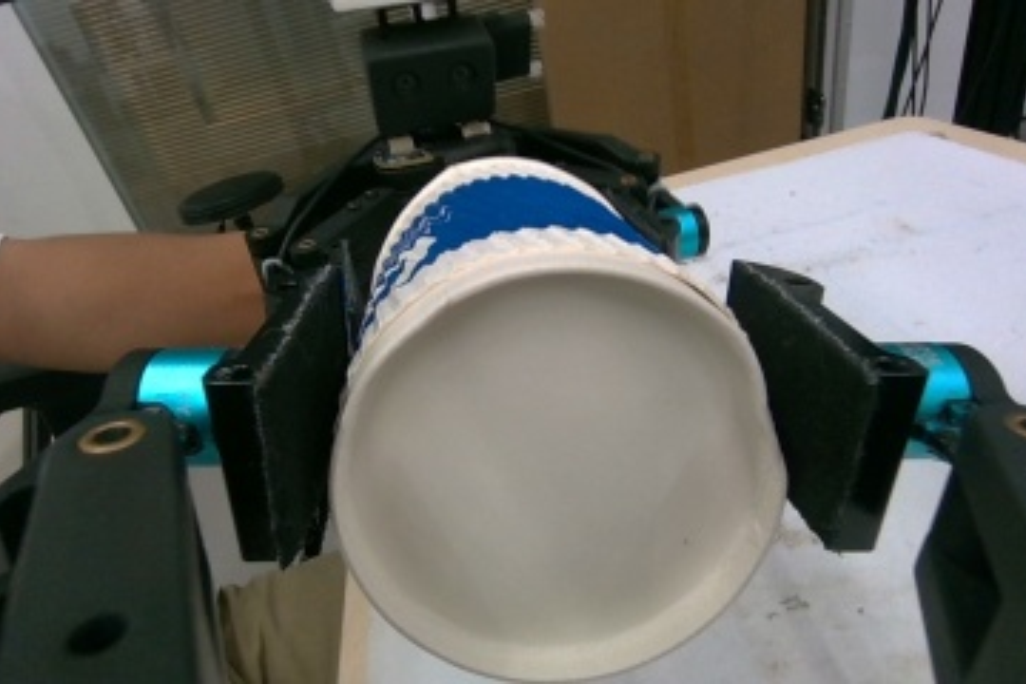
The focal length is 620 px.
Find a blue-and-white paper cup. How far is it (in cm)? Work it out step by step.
Position in the image: (560, 471)
Opposite edges: (349, 377), (785, 486)
Size in the image = √((785 - 349)² + (486 - 377)²) = 449 px
Physical size ≈ 5.8 cm
Depth = focal length × physical size / size in the image = 620 × 5.8 / 449 = 8.0 cm
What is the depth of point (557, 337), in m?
0.07
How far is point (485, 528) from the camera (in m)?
0.08
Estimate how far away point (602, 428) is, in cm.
7.8
